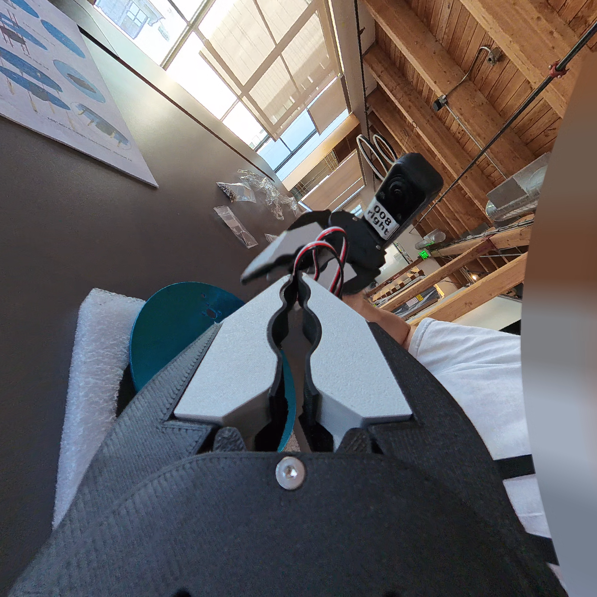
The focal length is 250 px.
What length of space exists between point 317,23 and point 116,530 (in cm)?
545.6

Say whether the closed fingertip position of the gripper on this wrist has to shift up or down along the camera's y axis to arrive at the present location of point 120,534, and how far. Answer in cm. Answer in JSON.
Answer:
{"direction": "down", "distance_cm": 5.5}

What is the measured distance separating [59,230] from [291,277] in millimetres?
128

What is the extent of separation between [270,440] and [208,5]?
4544 millimetres

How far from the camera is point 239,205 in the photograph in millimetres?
404

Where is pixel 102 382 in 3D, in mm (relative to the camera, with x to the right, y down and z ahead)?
(-80, 34, 102)

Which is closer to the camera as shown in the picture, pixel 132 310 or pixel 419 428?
pixel 419 428

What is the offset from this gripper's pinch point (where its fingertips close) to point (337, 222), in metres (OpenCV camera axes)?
(0.041, -0.064, 0.105)

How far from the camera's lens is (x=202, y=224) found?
265mm

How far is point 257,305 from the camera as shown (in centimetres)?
10.6

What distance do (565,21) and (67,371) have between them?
142.72 inches

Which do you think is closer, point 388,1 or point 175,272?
point 175,272

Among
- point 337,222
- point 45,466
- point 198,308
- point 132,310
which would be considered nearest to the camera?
point 45,466

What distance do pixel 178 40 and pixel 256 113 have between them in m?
1.553

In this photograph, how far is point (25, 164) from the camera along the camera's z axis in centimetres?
14.1

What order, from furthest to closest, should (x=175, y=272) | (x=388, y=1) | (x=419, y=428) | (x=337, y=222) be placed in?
(x=388, y=1), (x=337, y=222), (x=175, y=272), (x=419, y=428)

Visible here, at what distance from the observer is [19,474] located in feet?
0.253

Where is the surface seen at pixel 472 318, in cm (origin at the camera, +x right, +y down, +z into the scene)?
(346.8, 39.9, 498.4)

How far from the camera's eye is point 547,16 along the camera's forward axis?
1.992m

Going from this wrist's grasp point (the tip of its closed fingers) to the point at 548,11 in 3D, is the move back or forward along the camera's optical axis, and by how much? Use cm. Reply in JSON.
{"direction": "forward", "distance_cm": 183.5}

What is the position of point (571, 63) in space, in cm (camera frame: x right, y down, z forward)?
(213.2, -183.8, 195.7)

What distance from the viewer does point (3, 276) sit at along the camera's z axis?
0.103m

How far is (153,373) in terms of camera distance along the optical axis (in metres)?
0.120

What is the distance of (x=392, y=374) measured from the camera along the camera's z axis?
0.075 metres

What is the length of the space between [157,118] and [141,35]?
158.94 inches

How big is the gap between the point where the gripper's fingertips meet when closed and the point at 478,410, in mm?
299

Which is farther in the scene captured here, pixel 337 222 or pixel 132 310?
pixel 337 222
